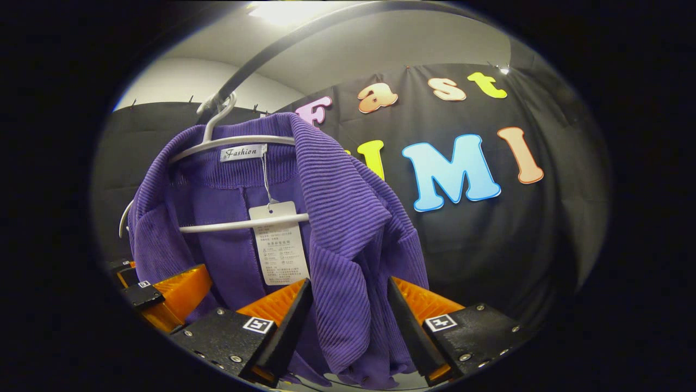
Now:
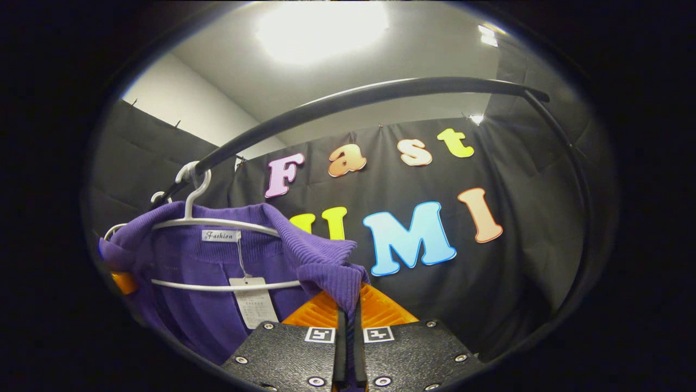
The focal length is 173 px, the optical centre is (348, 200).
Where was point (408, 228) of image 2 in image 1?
[450, 160]
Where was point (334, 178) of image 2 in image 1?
[365, 115]
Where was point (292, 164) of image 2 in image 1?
[320, 107]
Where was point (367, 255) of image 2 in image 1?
[409, 188]
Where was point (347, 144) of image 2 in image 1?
[375, 83]
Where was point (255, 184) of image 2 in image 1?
hidden
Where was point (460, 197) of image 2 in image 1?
[500, 133]
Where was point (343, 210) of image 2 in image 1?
[380, 143]
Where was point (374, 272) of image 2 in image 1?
[417, 207]
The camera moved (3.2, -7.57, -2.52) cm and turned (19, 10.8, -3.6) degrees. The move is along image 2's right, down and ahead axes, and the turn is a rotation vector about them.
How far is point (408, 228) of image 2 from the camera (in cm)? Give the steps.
Same point in image 1: (450, 160)
Lens distortion: too large to triangulate
Estimated depth ≈ 69.1 cm
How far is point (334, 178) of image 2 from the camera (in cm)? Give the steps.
Same point in image 1: (365, 115)
Lens distortion: too large to triangulate
Estimated depth ≈ 94.9 cm
